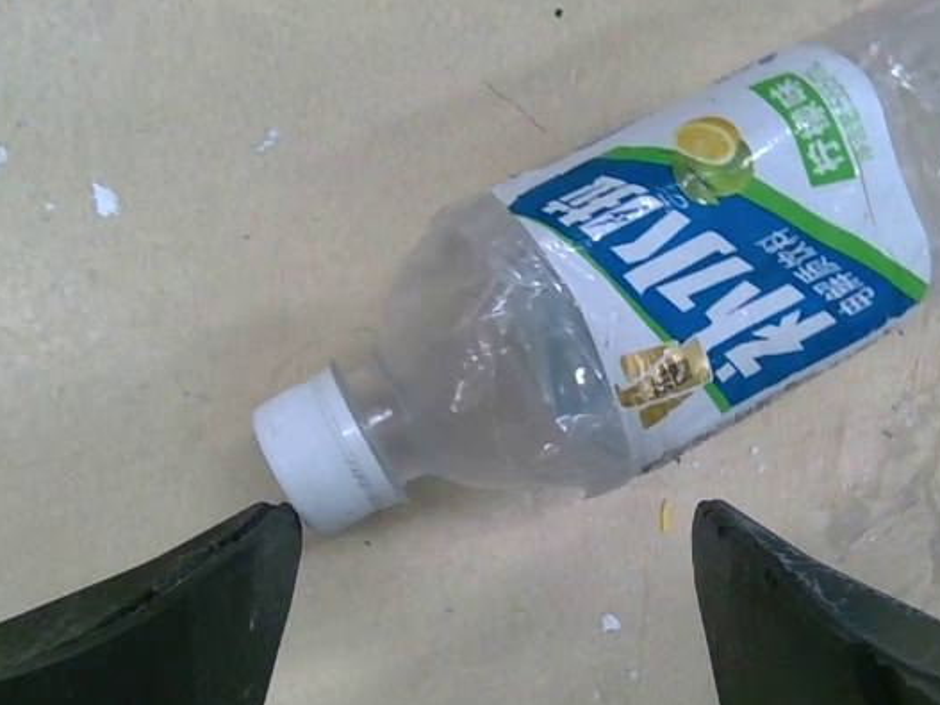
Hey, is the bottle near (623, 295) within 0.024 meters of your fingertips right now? No.
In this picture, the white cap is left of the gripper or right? Left.
